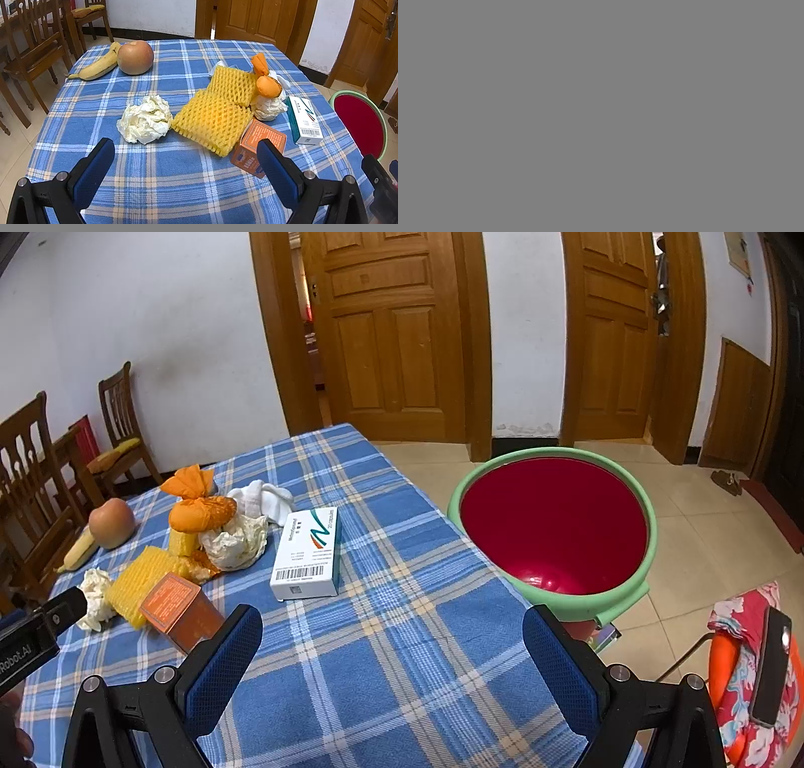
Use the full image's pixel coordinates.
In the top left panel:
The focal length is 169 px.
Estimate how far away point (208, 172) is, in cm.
18.1
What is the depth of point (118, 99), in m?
0.27
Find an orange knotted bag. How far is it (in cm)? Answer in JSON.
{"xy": [267, 84], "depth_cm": 19.4}
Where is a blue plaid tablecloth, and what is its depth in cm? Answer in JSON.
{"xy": [178, 186], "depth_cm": 16.6}
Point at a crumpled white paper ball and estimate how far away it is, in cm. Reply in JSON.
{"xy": [146, 119], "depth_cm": 19.3}
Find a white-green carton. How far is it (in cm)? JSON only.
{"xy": [303, 119], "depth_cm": 21.8}
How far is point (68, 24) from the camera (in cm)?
96.3
